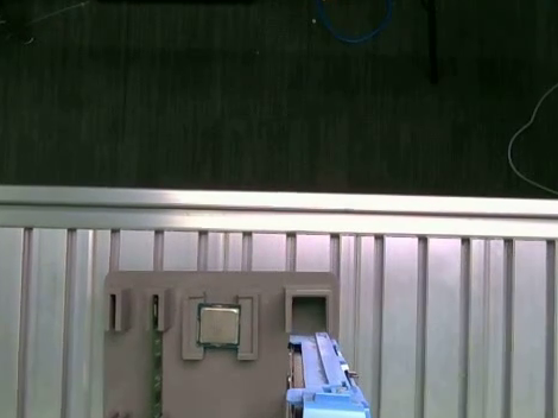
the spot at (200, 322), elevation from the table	2.0 centimetres
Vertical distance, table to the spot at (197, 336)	2.0 centimetres
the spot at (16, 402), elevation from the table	0.0 centimetres
